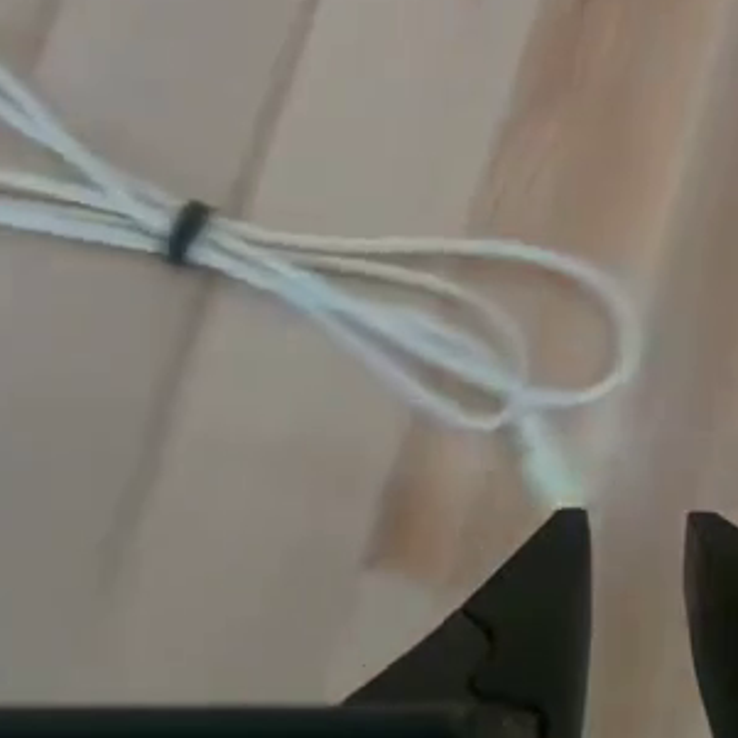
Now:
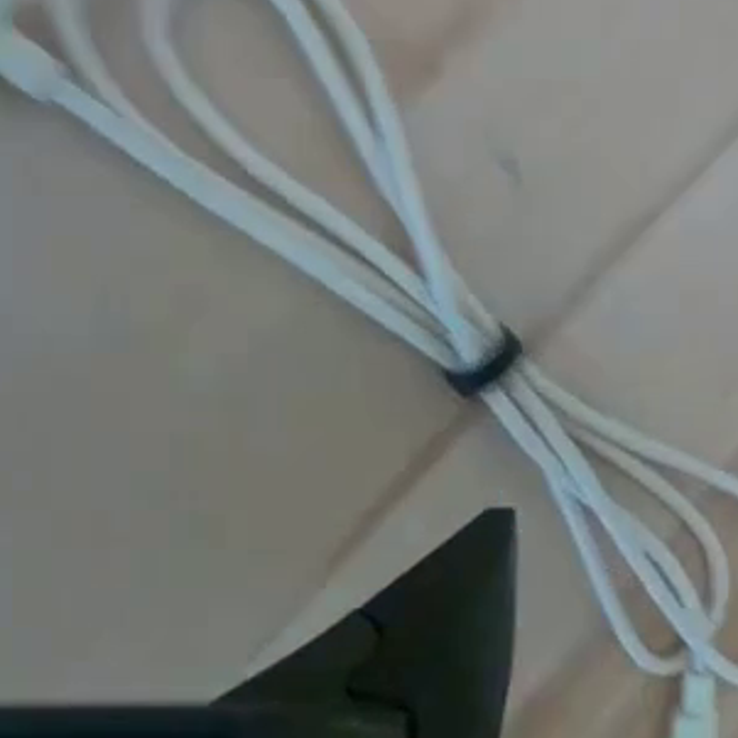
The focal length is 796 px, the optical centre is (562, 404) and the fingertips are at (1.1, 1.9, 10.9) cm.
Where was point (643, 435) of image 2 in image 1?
[370, 238]
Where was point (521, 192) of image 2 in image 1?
[156, 96]
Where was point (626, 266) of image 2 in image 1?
[285, 117]
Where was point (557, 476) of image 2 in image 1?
[302, 297]
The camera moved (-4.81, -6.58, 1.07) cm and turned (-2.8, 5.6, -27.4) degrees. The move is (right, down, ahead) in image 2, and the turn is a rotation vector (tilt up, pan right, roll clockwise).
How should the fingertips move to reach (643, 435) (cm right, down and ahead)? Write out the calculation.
In image 1: (370, 238)
Lens distortion: small
Without the rotation = (370, 238) rotated by (2.8, -5.6, 27.4) degrees = (397, 103)
Disparity in y = 103 - 435 = -332 px
Pixels from centre = 103 - 404 = -301 px
Depth = (focal length × move down - pixels from centre × move ahead) / disparity = (796 × (-6.58) - (-301) × 1.07) / (-332) = (-5237.68 - (-322.07)) / (-332) = -4915.61 / (-332) = 14.8 cm
Right of the camera = (x - centre x) × depth / focal length = (643 - 562) × 14.8 / 796 = 1.5 cm
Down from the camera = (y - centre y) × depth / focal length = (435 - 404) × 14.8 / 796 = 0.6 cm
Offset = (right, down, depth) - fingertips = (1.5, 0.6, 14.8) - (1.1, 1.9, 10.9) = (0.4, -1.3, 3.9) cm
Between the fingers? no
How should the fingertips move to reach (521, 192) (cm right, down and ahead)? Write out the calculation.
In image 1: (156, 96)
Lens distortion: small
Without the rotation = (156, 96) rotated by (2.8, -5.6, 27.4) degrees = (259, -148)
Disparity in y = -148 - 192 = -340 px
Pixels from centre = -148 - 404 = -552 px
Depth = (focal length × move down - pixels from centre × move ahead) / disparity = (796 × (-6.58) - (-552) × 1.07) / (-340) = (-5237.68 - (-590.64)) / (-340) = -4647.04 / (-340) = 13.7 cm
Right of the camera = (x - centre x) × depth / focal length = (521 - 562) × 13.7 / 796 = -0.7 cm
Down from the camera = (y - centre y) × depth / focal length = (192 - 404) × 13.7 / 796 = -3.6 cm
Offset = (right, down, depth) - fingertips = (-0.7, -3.6, 13.7) - (1.1, 1.9, 10.9) = (-1.8, -5.5, 2.8) cm
Between the fingers? no
